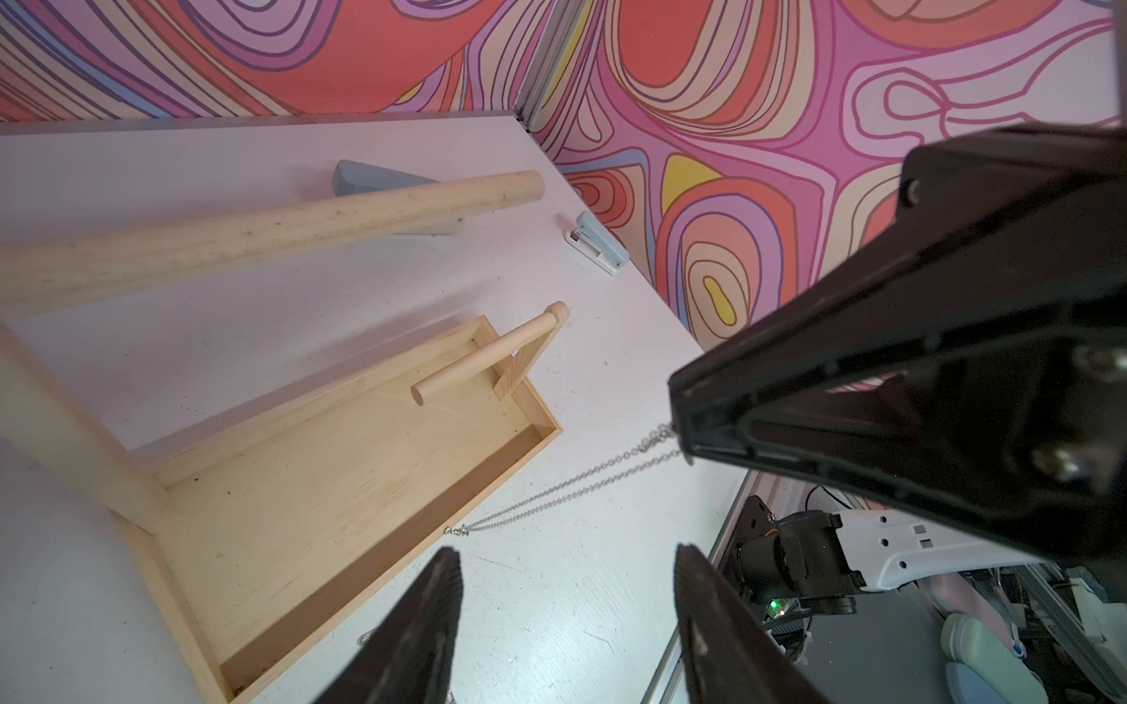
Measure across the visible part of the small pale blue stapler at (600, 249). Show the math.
Actual span ~ 10.1 cm
Edges: (576, 223), (620, 270)
Span in the image = sqrt((620 - 576)**2 + (270 - 223)**2) = 64 px
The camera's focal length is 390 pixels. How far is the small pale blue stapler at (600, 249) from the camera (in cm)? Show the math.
Depth = focal length * actual span / span in the image = 390 * 10.1 / 64 = 61.5 cm
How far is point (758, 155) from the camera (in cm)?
58.6
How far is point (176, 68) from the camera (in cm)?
40.2
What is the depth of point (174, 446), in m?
0.29
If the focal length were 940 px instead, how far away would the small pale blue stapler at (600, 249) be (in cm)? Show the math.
Depth = focal length * actual span / span in the image = 940 * 10.1 / 64 = 148.3 cm
